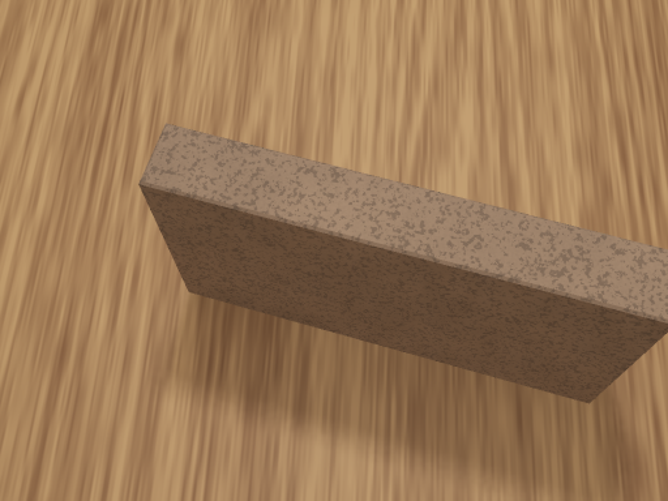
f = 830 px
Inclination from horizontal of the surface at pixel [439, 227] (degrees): 0
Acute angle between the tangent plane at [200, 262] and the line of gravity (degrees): 0
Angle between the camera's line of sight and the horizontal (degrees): 66
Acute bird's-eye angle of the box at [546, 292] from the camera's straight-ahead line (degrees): 72
